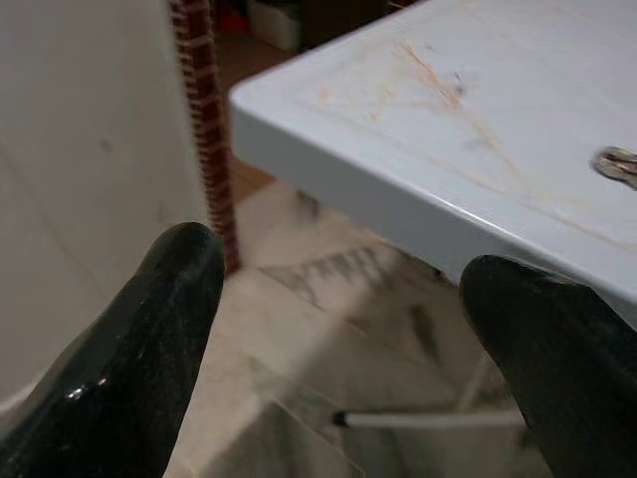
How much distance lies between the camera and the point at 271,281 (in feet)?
3.362

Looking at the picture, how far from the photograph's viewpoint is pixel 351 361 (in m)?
0.889

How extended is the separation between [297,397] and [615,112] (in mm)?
741

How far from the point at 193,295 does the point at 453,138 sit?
0.214 meters

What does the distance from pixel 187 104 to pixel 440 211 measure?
2.068 ft

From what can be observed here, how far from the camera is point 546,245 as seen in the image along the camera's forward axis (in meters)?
0.191

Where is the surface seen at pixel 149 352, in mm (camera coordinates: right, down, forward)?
(-26, 17, 61)

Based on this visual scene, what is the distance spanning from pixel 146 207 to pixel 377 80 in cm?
61.0

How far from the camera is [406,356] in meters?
0.902

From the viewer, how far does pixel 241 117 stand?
0.260 m

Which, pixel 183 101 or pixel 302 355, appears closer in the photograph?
pixel 183 101

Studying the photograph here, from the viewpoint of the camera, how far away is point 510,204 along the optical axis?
0.691 feet

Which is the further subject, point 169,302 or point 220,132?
point 220,132

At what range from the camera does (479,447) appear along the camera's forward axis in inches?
31.31

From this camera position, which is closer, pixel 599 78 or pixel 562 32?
pixel 599 78

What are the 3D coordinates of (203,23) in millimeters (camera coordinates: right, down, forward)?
(-185, -338, 634)

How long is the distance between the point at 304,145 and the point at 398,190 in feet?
0.211

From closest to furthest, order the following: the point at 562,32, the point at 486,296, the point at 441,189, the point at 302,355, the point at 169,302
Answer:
the point at 169,302 < the point at 486,296 < the point at 441,189 < the point at 562,32 < the point at 302,355

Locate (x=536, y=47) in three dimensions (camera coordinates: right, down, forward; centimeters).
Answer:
(19.7, -17.4, 36.7)

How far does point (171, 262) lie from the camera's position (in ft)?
0.260

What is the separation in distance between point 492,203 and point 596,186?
6.8 centimetres

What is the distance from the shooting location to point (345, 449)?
0.786m

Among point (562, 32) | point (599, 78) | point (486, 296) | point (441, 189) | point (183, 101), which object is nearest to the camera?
point (486, 296)
